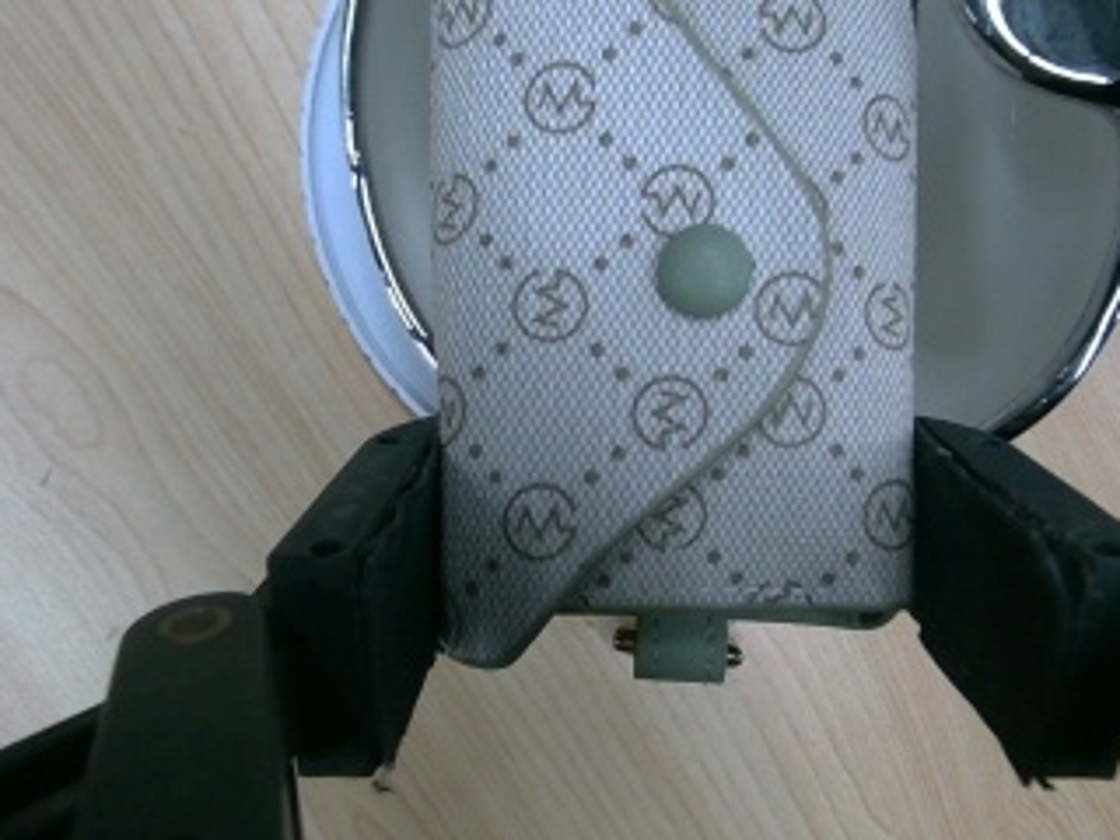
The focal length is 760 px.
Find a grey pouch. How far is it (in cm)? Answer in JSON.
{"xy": [670, 295], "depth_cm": 8.3}
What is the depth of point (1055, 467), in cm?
23.6
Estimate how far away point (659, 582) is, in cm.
8.5
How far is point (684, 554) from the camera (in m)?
0.086
